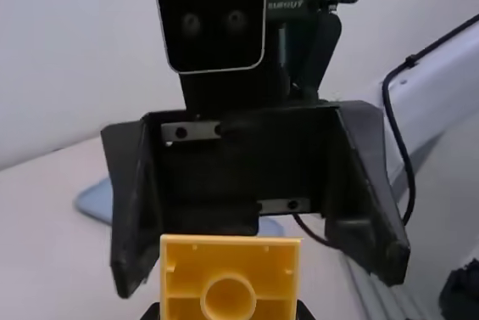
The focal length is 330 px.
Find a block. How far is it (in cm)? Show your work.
Location: (229, 288)
Edges: (161, 318), (294, 318)
Apparent size = 294 - 161 = 133 px
Actual size ~ 3.2 cm
Depth = focal length * actual size / apparent size = 330 * 3.2 / 133 = 7.9 cm
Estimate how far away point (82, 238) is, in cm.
48.7
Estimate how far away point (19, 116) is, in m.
0.59
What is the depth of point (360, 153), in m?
0.13
